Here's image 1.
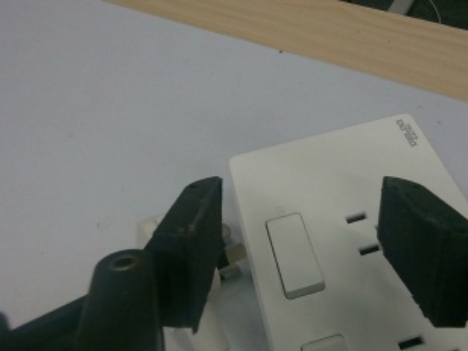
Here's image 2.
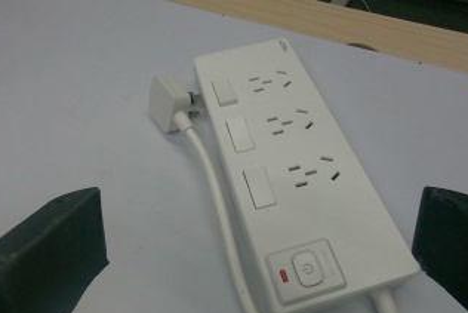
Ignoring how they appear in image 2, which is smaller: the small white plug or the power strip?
The small white plug.
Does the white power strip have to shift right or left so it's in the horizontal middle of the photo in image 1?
Left.
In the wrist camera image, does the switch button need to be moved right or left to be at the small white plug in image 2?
Left.
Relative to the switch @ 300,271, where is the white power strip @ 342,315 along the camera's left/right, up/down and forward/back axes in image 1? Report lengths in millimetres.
Right 13 millimeters / down 12 millimeters / back 7 millimeters.
